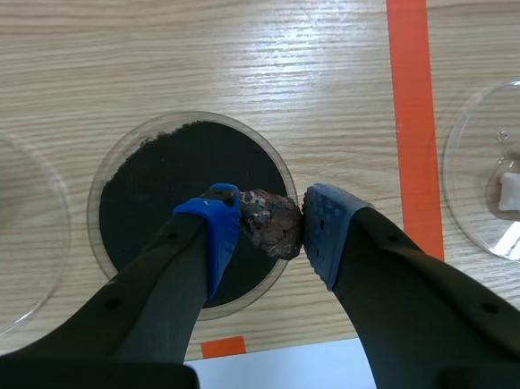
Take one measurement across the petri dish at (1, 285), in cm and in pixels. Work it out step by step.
Physical span ≈ 8.4 cm
Edge pixels: (11, 141), (11, 328)
Apparent span = 328 − 141 = 187 px
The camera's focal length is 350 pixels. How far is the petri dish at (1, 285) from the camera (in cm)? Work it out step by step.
Distance = focal length × physical span / apparent span = 350 × 8.4 / 187 = 15.7 cm
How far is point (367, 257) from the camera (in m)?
0.104
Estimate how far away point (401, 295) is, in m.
0.090
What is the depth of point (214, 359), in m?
0.165
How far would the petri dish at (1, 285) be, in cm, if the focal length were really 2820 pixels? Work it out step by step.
Distance = focal length × physical span / apparent span = 2820 × 8.4 / 187 = 126.7 cm
